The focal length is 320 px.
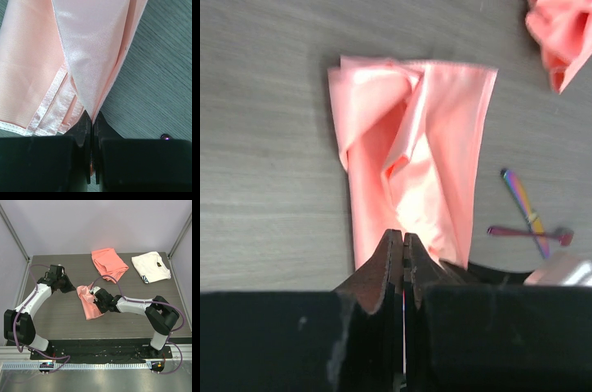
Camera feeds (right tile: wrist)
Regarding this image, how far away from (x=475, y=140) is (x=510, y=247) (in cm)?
21.2

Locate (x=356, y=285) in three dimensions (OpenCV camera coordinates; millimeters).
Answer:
(-10, 23, 84)

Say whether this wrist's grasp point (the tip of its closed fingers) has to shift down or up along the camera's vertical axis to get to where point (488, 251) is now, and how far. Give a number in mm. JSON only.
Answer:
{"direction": "down", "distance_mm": 54}

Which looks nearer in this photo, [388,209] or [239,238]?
[239,238]

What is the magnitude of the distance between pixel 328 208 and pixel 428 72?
14.4 cm

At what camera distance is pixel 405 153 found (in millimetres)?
250

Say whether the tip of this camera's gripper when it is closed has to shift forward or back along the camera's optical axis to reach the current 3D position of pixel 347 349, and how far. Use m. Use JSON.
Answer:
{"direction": "back", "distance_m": 0.114}

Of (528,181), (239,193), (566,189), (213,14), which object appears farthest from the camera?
(566,189)

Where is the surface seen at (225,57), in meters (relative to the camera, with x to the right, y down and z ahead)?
(-0.110, -0.089, 0.210)

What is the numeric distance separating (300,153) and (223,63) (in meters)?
0.077

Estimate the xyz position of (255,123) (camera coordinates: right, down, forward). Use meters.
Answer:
(-0.100, -0.052, 0.232)

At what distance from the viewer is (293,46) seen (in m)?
0.227

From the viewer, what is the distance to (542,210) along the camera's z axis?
0.450 meters

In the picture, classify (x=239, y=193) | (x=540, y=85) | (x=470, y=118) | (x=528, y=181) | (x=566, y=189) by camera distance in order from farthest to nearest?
(x=566, y=189), (x=528, y=181), (x=540, y=85), (x=470, y=118), (x=239, y=193)

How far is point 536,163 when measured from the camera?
406mm

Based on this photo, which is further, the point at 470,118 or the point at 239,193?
the point at 470,118

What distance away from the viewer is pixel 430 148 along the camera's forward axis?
292 mm

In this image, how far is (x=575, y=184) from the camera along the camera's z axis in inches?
18.52

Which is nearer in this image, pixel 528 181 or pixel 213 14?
pixel 213 14

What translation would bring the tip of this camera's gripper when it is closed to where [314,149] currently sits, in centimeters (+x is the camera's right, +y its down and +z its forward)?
(-6.8, -5.7, 11.0)

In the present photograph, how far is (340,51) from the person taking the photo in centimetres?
24.3

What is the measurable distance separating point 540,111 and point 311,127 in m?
0.274

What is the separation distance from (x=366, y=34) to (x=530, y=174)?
0.272 metres

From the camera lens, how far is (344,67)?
9.29 inches

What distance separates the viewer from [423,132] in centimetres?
27.7

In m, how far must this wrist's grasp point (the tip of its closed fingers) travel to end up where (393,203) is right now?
0.137

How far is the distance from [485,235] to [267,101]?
11.52 inches
